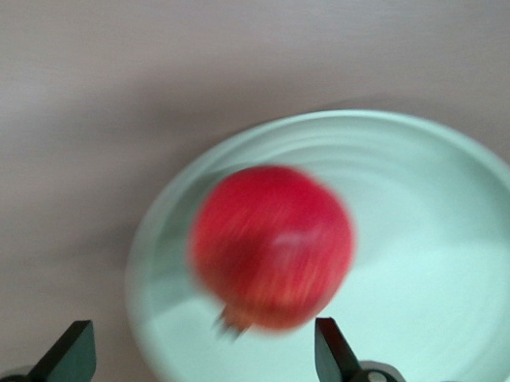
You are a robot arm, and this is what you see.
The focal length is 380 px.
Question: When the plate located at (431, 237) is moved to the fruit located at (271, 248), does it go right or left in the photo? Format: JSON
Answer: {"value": "left"}

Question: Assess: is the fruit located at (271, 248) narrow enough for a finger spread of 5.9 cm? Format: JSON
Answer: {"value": false}

